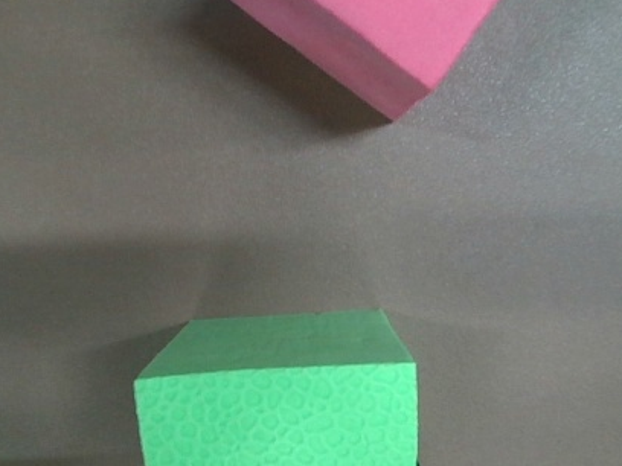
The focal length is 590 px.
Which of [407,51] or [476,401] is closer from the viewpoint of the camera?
[407,51]

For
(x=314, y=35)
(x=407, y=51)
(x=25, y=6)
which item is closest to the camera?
(x=407, y=51)

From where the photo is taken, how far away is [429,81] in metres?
0.117

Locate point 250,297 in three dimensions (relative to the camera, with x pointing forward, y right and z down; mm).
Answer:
(178, -18, 20)

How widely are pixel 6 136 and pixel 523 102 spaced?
151mm

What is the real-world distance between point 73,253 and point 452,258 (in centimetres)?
11.4

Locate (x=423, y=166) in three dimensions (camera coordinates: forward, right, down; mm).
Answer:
(176, 33, -20)

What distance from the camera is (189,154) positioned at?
0.173 meters

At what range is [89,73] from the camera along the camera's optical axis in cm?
17.2

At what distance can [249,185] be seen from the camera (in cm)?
17.5

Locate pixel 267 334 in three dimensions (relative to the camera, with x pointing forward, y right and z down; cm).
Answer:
(15.6, -1.1, 2.7)

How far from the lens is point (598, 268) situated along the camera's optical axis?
179mm

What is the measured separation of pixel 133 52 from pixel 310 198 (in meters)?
0.064

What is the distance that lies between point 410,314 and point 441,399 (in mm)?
30

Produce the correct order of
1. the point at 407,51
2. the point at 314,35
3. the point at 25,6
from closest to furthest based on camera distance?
the point at 407,51
the point at 314,35
the point at 25,6

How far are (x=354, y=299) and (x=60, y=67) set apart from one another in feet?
0.354

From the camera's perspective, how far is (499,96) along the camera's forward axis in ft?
0.574

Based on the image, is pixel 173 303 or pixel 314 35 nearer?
pixel 314 35

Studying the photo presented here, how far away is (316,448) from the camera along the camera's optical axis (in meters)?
0.125

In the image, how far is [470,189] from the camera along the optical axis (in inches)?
6.97

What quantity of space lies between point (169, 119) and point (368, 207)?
0.205 feet

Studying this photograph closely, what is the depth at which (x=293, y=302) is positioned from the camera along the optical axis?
0.179 m
